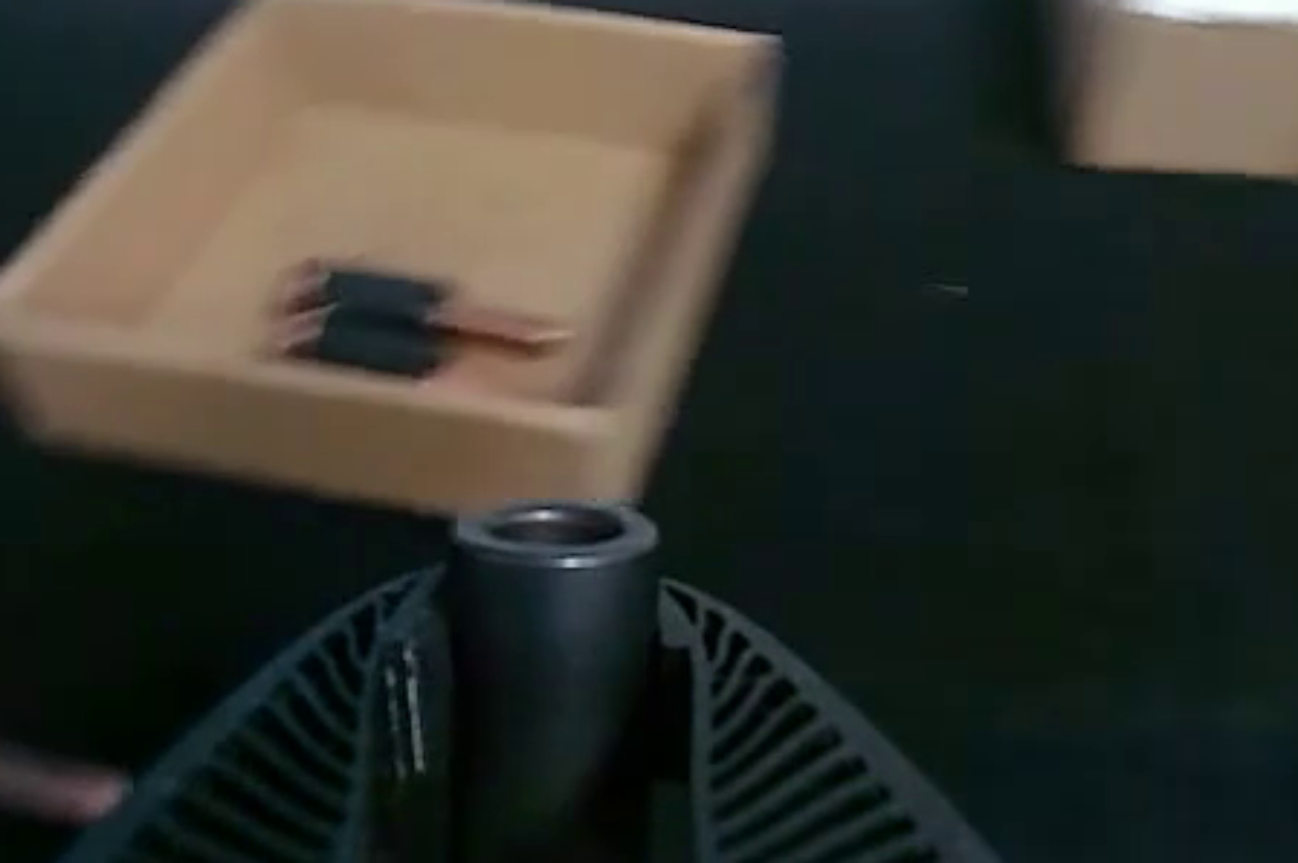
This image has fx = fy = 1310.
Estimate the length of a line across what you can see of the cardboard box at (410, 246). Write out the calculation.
True span ≈ 17.2 cm
Endpoints: (69, 197), (714, 290)
Span in the image = √((714 - 69)² + (290 - 197)²) = 652 px
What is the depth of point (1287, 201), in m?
0.380
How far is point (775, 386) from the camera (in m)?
0.344
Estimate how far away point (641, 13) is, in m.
0.466
